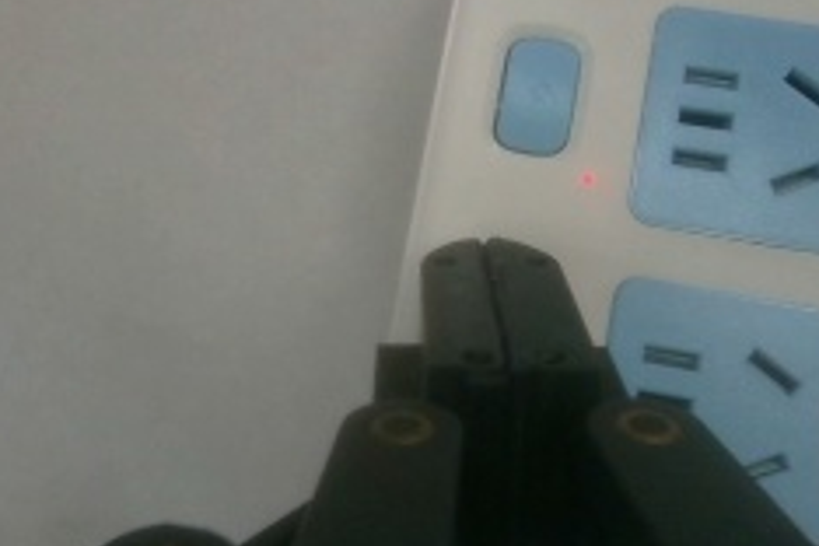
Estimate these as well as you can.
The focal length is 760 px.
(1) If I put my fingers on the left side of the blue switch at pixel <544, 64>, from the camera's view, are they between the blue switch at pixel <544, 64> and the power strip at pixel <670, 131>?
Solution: no
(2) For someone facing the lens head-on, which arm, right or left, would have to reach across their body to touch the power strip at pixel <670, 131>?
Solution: right
